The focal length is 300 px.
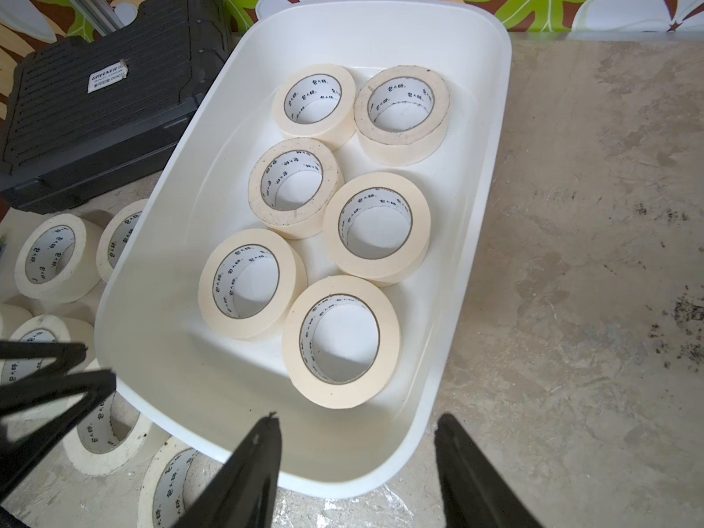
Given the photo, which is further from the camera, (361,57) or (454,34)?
(361,57)

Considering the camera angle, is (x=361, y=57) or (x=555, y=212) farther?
(x=361, y=57)

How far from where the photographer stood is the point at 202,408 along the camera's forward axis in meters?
0.274

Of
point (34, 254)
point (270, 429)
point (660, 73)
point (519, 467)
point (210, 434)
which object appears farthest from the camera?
point (34, 254)

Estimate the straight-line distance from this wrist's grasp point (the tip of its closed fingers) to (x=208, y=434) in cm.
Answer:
19.9

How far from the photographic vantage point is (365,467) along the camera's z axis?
0.209 meters

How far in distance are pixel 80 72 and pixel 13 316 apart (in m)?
0.348

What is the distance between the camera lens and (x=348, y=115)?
37.4cm

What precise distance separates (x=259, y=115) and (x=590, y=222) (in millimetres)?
428

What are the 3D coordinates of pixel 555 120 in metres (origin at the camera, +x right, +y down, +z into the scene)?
(0.244, -0.161, 0.355)

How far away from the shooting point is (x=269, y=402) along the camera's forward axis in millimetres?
309

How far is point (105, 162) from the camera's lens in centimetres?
41.6

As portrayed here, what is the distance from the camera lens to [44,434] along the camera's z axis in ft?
0.568

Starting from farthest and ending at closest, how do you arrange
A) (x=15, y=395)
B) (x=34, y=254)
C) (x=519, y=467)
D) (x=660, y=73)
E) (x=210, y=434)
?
(x=34, y=254) → (x=660, y=73) → (x=519, y=467) → (x=210, y=434) → (x=15, y=395)

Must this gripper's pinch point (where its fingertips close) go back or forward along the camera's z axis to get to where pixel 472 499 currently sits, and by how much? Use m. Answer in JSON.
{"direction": "back", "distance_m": 0.029}

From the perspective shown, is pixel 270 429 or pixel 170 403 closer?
pixel 270 429

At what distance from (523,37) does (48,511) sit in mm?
811

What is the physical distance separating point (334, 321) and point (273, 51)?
349 mm

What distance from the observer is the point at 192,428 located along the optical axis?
0.237 m

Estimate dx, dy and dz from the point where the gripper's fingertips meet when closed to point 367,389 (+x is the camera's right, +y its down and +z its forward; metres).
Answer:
(0.013, 0.054, 0.169)

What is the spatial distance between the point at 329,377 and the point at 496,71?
1.092 feet

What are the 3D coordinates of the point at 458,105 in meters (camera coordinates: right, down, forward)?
(0.135, -0.188, 0.378)

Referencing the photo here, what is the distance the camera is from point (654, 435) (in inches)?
9.72

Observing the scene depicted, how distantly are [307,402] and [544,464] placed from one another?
0.220 metres

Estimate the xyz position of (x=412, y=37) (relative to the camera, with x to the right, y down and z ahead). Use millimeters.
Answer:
(75, -260, 364)

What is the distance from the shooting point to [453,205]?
0.340 m

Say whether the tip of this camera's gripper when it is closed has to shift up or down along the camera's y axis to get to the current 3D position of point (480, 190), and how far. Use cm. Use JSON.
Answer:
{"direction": "up", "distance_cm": 10.7}
